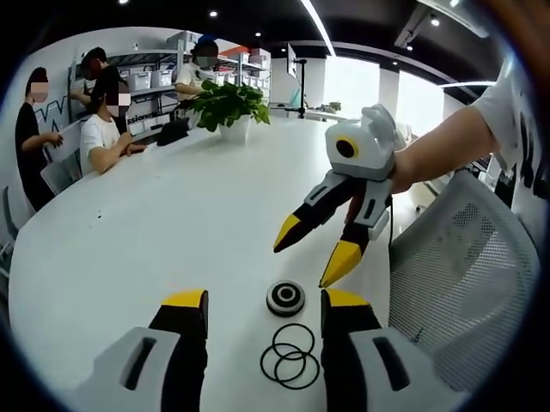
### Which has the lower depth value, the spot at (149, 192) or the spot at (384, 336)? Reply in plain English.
The spot at (384, 336), by the look of it.

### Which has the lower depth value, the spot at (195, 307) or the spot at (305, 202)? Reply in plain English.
The spot at (195, 307), by the look of it.

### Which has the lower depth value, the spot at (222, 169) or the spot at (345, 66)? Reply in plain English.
The spot at (222, 169), by the look of it.

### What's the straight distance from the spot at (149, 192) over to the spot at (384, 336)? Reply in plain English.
Roughly 0.523 metres in a straight line.

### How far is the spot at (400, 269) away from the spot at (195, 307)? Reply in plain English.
Around 0.290 metres.

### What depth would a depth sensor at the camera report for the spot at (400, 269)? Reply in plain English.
Its depth is about 0.228 metres.

